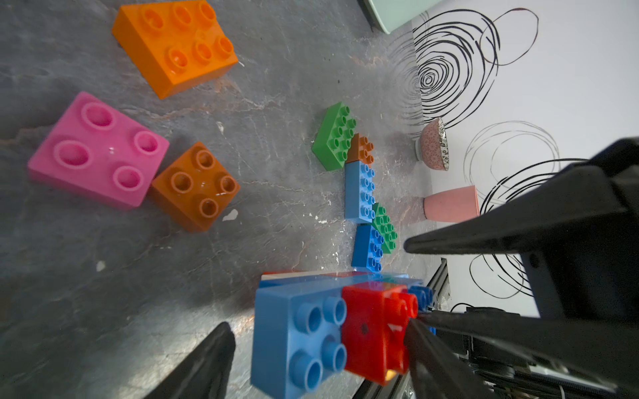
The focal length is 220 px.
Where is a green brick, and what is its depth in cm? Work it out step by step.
Pixel: (331, 146)
Edge pixels: (324, 166), (346, 106)
Size in pixels = sqrt((346 - 324)**2 + (166 - 106)**2) = 64 px
True size ~ 6.6 cm
Depth = focal length * true size / size in pixels = 220 * 6.6 / 64 = 22.7 cm
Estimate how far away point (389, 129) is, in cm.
40.5
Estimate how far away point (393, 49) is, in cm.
48.2
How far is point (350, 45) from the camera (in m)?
0.312
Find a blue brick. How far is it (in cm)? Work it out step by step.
Pixel: (360, 186)
Edge pixels: (359, 223), (360, 161)
Size in pixels = sqrt((360 - 359)**2 + (223 - 161)**2) = 62 px
True size ~ 6.6 cm
Depth = focal length * true size / size in pixels = 220 * 6.6 / 62 = 23.4 cm
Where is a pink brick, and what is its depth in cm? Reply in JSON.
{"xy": [98, 157], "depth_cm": 8.4}
